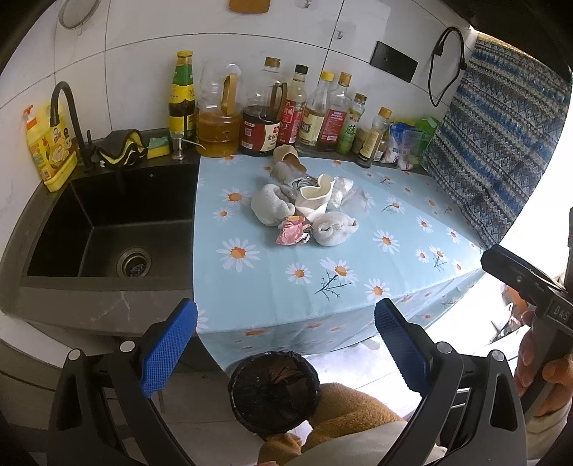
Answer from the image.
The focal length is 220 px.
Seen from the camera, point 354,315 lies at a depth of 14.3 in.
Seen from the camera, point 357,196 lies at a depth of 17.0 in.
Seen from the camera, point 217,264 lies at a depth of 12.9 in.
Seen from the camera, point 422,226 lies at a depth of 20.2 in.
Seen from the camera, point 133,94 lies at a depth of 15.1 in.
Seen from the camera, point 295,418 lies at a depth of 18.6 in.
